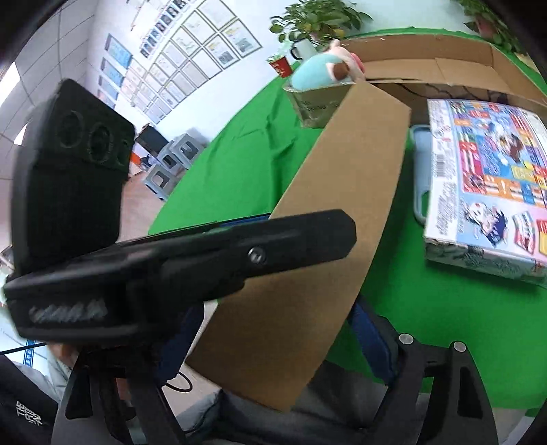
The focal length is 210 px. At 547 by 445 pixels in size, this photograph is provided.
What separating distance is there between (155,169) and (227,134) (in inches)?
113.27

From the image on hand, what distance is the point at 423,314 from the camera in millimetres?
119

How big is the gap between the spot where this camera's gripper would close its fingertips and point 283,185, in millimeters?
179

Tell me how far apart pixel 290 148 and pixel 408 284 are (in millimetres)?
260

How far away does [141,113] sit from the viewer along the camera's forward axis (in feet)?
8.880

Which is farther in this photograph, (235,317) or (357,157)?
(357,157)

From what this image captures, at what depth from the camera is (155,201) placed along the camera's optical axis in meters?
3.195

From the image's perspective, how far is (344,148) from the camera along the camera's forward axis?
0.123 m

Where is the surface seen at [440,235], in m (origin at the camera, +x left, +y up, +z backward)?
(-0.101, 0.001, -0.098)

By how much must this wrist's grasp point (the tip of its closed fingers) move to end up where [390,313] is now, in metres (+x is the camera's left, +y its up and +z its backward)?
(-0.087, -0.021, -0.005)

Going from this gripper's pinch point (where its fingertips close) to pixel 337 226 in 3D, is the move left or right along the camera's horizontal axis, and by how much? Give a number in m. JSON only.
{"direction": "right", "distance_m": 0.024}

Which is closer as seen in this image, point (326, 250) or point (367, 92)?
point (326, 250)

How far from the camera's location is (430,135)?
0.588ft

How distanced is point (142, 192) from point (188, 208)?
15.895 feet

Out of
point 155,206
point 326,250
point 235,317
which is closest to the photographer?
point 326,250

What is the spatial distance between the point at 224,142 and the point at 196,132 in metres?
2.664

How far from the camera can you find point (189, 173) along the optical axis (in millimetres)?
535

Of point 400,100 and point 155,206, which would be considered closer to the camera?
point 400,100

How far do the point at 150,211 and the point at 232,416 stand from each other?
11.570 ft

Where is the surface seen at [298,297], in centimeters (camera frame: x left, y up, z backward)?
(-1.3, -3.1, -10.3)

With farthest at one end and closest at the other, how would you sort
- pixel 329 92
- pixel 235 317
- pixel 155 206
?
1. pixel 155 206
2. pixel 329 92
3. pixel 235 317

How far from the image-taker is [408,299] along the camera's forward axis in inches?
5.14

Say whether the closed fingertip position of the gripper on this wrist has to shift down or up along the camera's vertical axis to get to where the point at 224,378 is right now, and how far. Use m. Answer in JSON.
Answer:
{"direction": "down", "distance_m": 0.039}

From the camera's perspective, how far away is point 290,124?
353 millimetres

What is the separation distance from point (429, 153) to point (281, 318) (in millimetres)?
227

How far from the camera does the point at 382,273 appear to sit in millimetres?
152

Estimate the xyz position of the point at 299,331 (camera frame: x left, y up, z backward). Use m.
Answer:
(-0.013, -0.049, -0.100)
